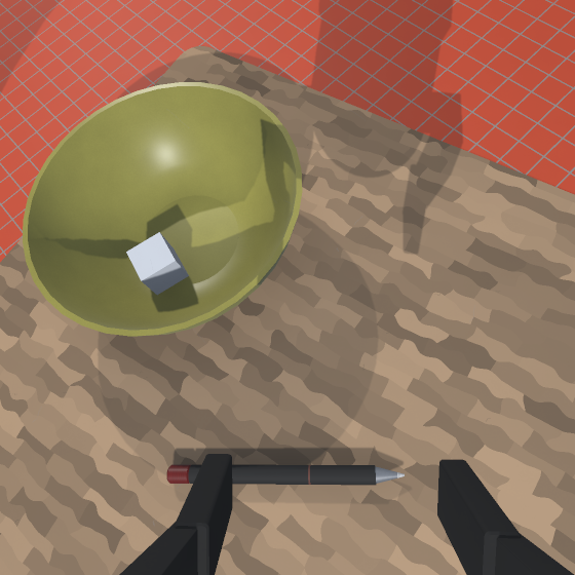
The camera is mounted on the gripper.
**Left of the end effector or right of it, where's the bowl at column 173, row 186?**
left

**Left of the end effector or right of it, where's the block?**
left

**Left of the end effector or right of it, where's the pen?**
left

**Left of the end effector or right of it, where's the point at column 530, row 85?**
right

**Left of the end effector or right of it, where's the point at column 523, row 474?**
right

